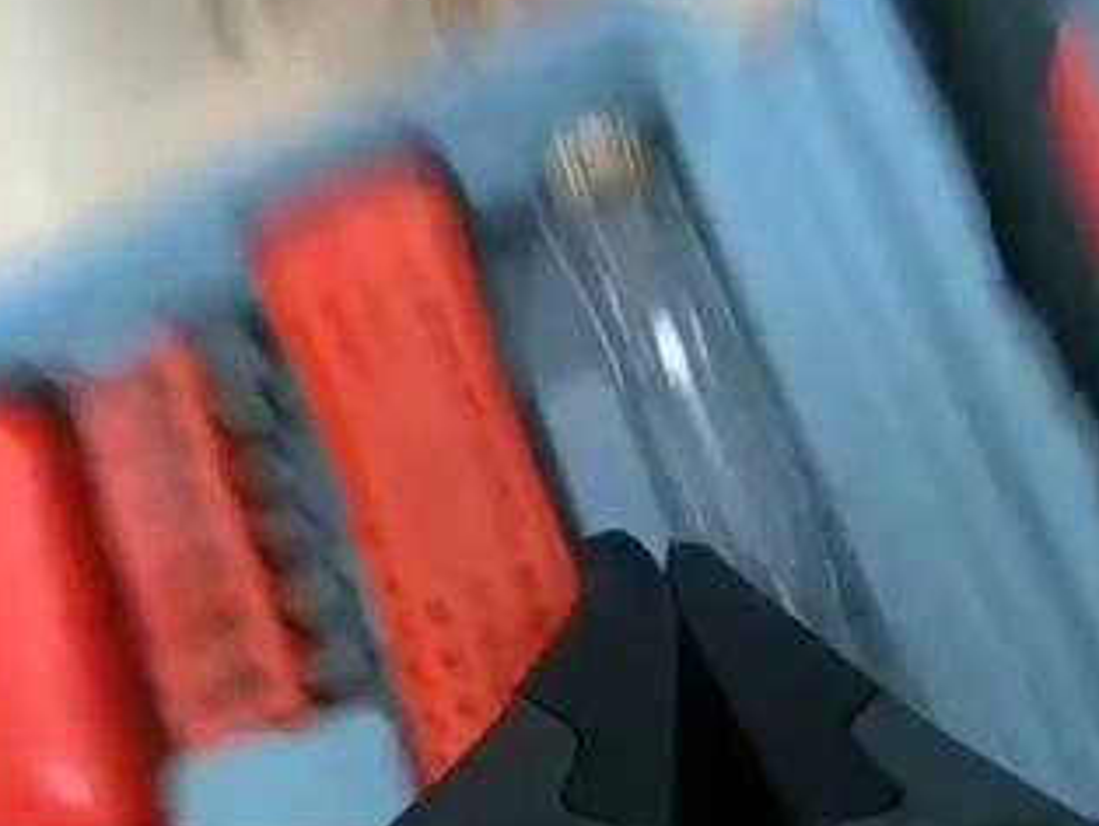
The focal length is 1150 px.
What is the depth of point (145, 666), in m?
0.13
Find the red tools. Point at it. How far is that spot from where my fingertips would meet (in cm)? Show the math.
Where the fingertips would meet: pixel (676, 604), depth ≈ 10.9 cm
Red tools: pixel (379, 376), depth ≈ 12.1 cm
Ahead = object depth − fingertip depth = 12.1 − 10.9 = 1.2 cm
Right of the fingertips ≈ -3.0 cm
Down from the fingertips ≈ -2.2 cm
Total distance = √(ahead² + right² + down²) = √(1.2² + (-3.0)² + (-2.2)²) = 3.9 cm
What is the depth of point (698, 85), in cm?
12.1
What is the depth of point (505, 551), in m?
0.12
